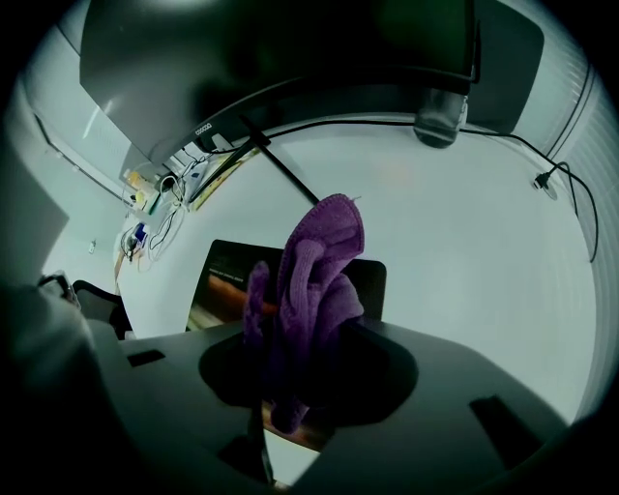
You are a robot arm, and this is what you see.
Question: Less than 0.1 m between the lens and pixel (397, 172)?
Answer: no

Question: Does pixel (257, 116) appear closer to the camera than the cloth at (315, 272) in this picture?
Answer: no

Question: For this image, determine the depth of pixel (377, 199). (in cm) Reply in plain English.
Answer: From the lens, pixel (377, 199) is about 15.8 cm away.

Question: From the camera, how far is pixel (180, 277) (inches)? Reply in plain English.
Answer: The camera is separated from pixel (180, 277) by 8.2 in.

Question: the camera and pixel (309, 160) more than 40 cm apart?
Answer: no

